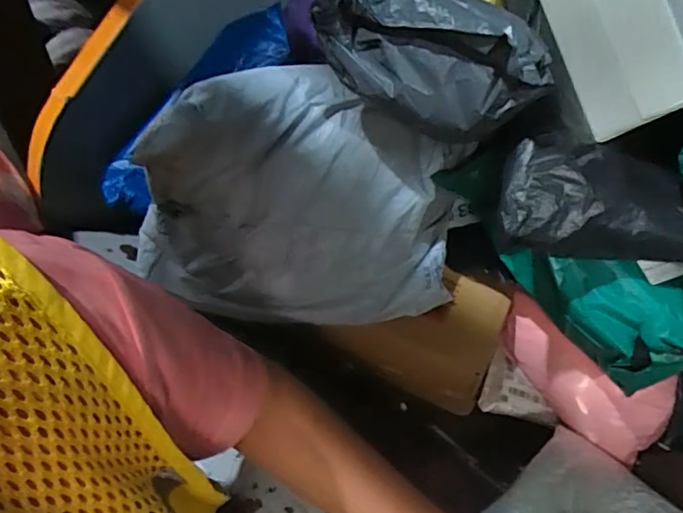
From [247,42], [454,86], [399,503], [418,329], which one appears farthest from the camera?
[247,42]

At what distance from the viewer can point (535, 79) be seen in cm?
42.5

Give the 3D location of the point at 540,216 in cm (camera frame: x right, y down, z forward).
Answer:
(17.0, -3.4, 46.1)

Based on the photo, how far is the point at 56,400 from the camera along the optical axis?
0.678ft

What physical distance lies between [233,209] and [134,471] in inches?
15.46

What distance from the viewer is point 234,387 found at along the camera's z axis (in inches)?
14.06

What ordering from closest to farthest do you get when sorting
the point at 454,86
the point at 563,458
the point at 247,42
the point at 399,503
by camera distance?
the point at 399,503, the point at 454,86, the point at 563,458, the point at 247,42

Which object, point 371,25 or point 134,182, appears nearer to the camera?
point 371,25

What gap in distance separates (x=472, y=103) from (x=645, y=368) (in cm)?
30.0

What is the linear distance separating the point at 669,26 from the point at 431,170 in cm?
24.5

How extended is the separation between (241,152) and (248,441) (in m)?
0.297

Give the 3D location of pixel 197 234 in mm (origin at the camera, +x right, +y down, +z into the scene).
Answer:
(-164, -25, 615)

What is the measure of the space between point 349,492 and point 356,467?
0.019m

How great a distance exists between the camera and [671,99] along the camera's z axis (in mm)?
439

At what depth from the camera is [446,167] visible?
1.905ft

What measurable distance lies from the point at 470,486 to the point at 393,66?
461 mm

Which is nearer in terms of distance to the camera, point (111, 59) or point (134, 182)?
point (134, 182)

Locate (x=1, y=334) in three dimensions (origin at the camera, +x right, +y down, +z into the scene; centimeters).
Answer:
(-12.2, 2.8, 19.4)

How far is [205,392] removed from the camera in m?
0.317

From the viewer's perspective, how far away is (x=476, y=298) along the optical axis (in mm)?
651

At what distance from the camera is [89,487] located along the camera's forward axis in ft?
0.732

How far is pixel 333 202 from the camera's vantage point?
1.906 feet

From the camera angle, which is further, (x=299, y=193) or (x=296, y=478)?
(x=299, y=193)
